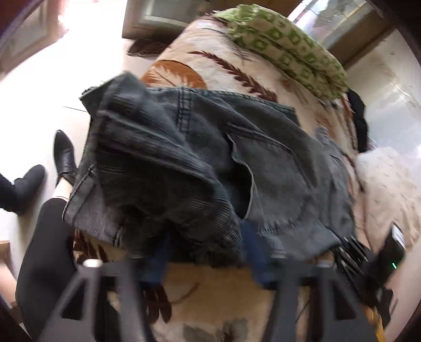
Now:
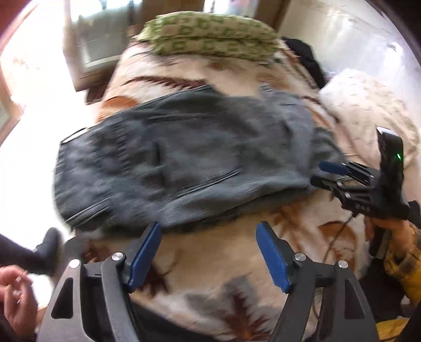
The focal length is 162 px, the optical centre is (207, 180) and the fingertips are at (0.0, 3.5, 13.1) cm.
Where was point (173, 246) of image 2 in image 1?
[193, 277]
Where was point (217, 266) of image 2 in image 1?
[225, 305]
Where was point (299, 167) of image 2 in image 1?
[328, 228]
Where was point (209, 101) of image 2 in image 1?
[291, 132]
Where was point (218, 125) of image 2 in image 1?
[292, 164]
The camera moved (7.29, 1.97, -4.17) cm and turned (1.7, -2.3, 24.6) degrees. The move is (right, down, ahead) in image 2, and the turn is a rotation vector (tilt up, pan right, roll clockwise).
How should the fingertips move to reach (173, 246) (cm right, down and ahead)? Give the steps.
In image 1: (193, 277)
Lens distortion: too large to triangulate
Depth: about 18.1 cm
Right of the camera: about -4.2 cm
Down from the camera: about 7.9 cm
Offset = (right, down, depth) - fingertips = (-4.2, 7.9, 18.1) - (0.0, 3.5, 13.1) = (-4.2, 4.4, 5.0) cm
Between the fingers? no
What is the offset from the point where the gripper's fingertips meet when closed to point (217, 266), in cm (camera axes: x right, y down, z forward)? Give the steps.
In image 1: (225, 305)
Lens distortion: too large to triangulate
Depth: about 17.9 cm
Right of the camera: about 1.1 cm
Down from the camera: about 10.5 cm
Offset = (right, down, depth) - fingertips = (1.1, 10.5, 17.9) - (0.0, 3.5, 13.1) = (1.1, 7.0, 4.8) cm
Between the fingers? no
